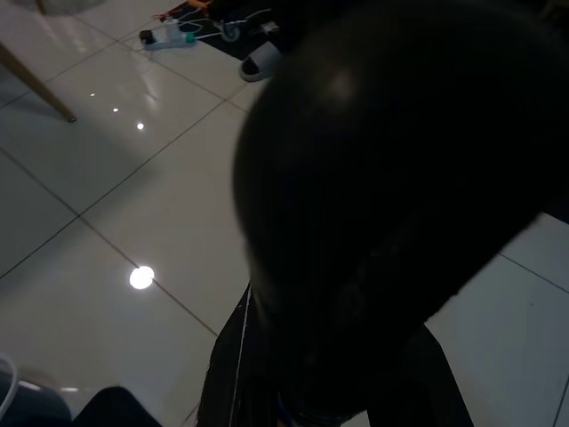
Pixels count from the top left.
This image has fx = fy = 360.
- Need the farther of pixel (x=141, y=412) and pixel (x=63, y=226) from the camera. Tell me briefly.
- Farther: pixel (x=63, y=226)
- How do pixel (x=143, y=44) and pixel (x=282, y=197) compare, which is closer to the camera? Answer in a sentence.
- Pixel (x=282, y=197) is nearer the lens.
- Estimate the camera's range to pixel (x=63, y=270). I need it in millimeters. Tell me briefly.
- Roughly 846 millimeters from the viewpoint.
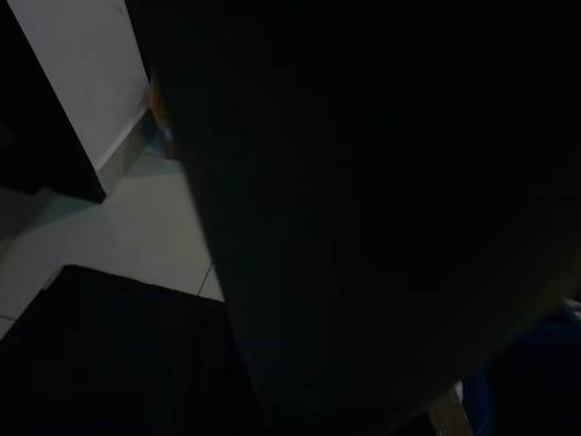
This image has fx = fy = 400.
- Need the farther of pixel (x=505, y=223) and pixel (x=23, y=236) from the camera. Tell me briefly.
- Farther: pixel (x=23, y=236)
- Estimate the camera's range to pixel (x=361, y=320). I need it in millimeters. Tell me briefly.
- Roughly 47 millimeters from the viewpoint.
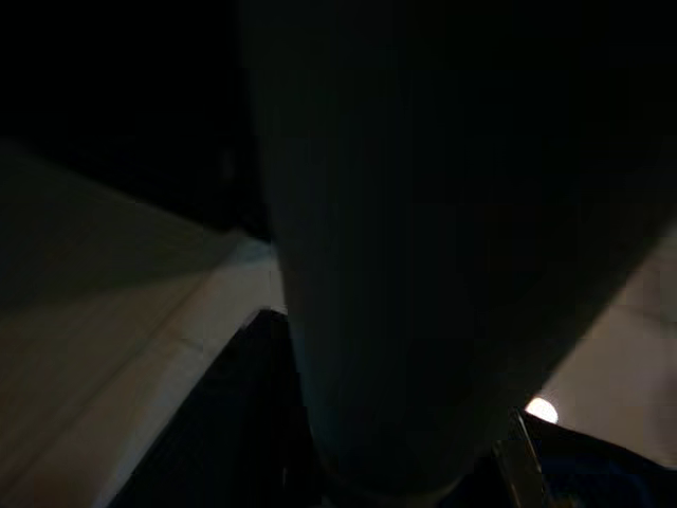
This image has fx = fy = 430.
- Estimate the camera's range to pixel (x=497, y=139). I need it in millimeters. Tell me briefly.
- Roughly 46 millimeters from the viewpoint.
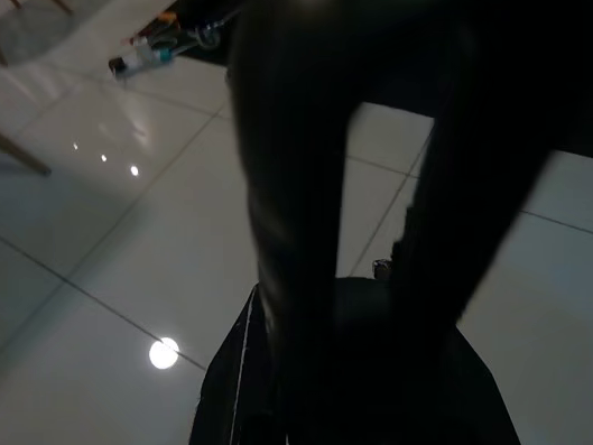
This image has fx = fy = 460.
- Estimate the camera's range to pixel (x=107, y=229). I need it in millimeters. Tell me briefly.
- Roughly 1057 millimeters from the viewpoint.
